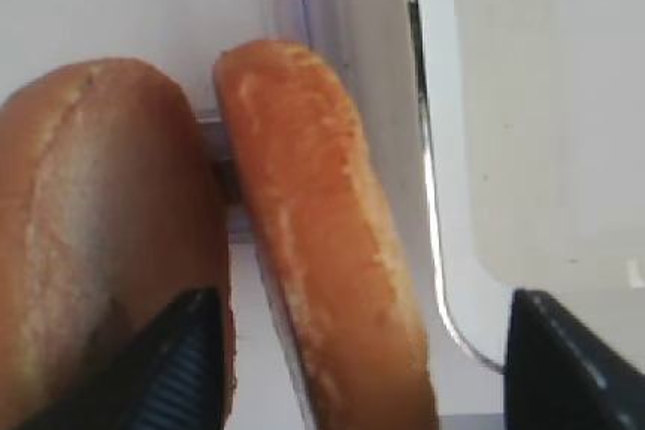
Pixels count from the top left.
**Question:** how far left-right is the bun @ (317, 202) relative to the hand
Answer in millimetres. Count left as positive.
**Answer:** 7

